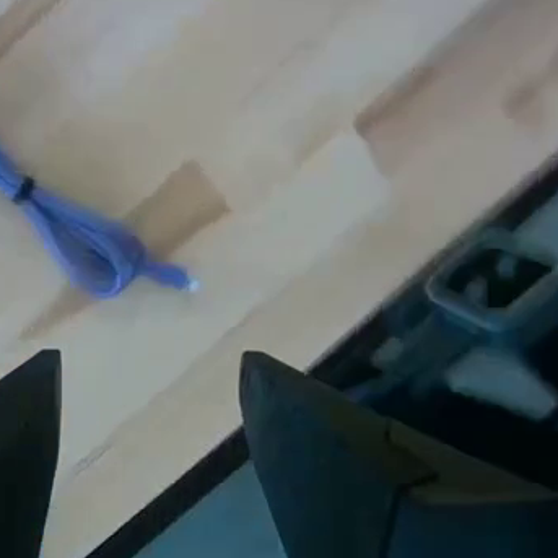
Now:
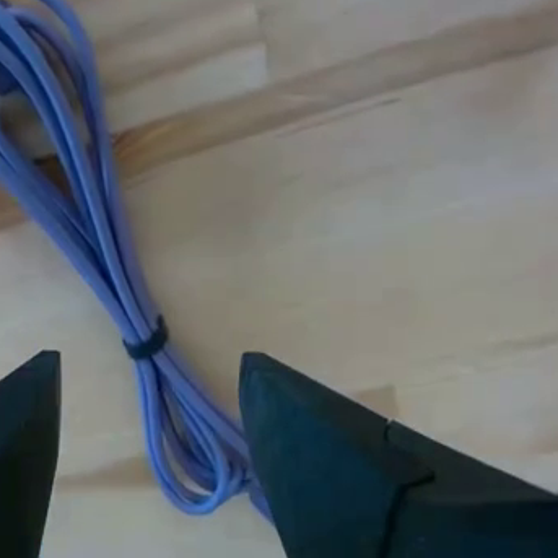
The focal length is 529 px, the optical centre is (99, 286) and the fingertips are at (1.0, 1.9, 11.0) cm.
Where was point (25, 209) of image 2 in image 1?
out of view
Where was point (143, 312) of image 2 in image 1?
[12, 172]
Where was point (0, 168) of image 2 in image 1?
out of view
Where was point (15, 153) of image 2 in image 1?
out of view
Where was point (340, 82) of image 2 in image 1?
out of view
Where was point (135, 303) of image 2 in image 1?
[5, 168]
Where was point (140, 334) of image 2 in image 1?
[15, 184]
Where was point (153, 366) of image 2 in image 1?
[35, 204]
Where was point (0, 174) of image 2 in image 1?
out of view
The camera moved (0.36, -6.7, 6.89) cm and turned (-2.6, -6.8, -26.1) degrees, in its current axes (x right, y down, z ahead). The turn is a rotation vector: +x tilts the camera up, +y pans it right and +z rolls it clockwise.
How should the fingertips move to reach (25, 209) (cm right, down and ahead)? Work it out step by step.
Match in image 1: out of view, so can't triangulate
Depth by eye: about 13.4 cm
Right of the camera = (x - centre x) * depth / focal length = (25 - 99) * 13.4 / 529 = -1.9 cm
Down from the camera = (y - centre y) * depth / focal length = (209 - 286) * 13.4 / 529 = -2.0 cm
Offset = (right, down, depth) - fingertips = (-1.9, -2.0, 13.4) - (1.0, 1.9, 11.0) = (-2.9, -3.9, 2.4) cm
Would closing now pinch that exact spot? no
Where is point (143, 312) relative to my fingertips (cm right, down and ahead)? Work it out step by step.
Match in image 1: (12, 172)
Lens distortion: small
With the camera's turn undone = (12, 172) rotated by (2.6, 6.8, 26.1) degrees = (137, 135)
Parallax in y = 135 - 312 = -177 px
Pixels from centre = 135 - 286 = -151 px
Depth = (focal length * move down - pixels from centre * move ahead) / parallax = (529 * (-6.7) - (-151) * 6.89) / (-177) = (-3544.3 - (-1040.39)) / (-177) = -2503.91 / (-177) = 14.1 cm
Right of the camera = (x - centre x) * depth / focal length = (143 - 99) * 14.1 / 529 = 1.2 cm
Down from the camera = (y - centre y) * depth / focal length = (312 - 286) * 14.1 / 529 = 0.7 cm
Offset = (right, down, depth) - fingertips = (1.2, 0.7, 14.1) - (1.0, 1.9, 11.0) = (0.2, -1.2, 3.1) cm
Would closing now pinch that exact spot? no
